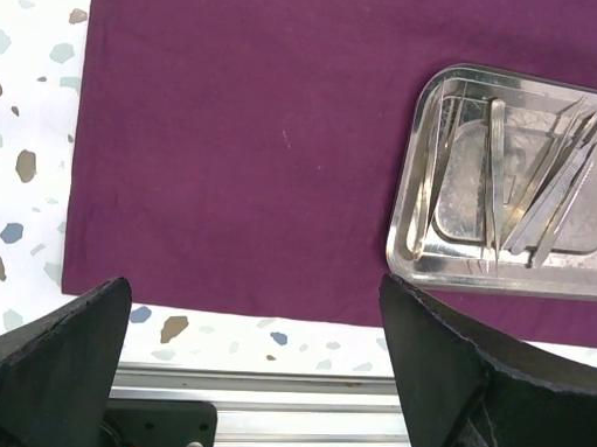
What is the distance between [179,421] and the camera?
34.8cm

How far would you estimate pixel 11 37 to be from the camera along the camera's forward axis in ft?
0.829

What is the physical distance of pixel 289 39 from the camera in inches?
11.26

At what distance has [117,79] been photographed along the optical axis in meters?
0.270

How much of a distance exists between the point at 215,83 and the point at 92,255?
0.139m

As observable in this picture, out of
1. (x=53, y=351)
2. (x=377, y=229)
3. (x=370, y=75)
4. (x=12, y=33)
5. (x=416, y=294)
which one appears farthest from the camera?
(x=377, y=229)

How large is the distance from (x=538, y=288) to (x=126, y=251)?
32.4cm

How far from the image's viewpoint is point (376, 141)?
12.56 inches

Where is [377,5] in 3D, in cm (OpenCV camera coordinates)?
(5.2, -14.2, 29.2)

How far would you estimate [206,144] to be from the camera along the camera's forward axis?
294mm

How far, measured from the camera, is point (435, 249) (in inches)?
13.84

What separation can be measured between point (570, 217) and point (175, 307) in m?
0.318

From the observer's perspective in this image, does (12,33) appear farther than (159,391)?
No

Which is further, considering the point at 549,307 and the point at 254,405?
the point at 549,307

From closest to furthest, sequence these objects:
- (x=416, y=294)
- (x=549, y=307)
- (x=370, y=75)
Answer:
(x=416, y=294) → (x=370, y=75) → (x=549, y=307)

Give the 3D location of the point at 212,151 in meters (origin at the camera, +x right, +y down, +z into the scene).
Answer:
(-0.057, -0.048, 0.296)

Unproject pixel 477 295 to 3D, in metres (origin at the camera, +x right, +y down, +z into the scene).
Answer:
(0.145, 0.058, 0.376)

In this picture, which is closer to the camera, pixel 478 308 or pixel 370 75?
pixel 370 75

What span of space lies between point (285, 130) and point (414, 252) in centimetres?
13.5

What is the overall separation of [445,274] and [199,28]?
0.251 metres

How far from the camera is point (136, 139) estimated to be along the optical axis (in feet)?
0.928

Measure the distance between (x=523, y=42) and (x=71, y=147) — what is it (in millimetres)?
316

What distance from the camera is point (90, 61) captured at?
0.867 ft
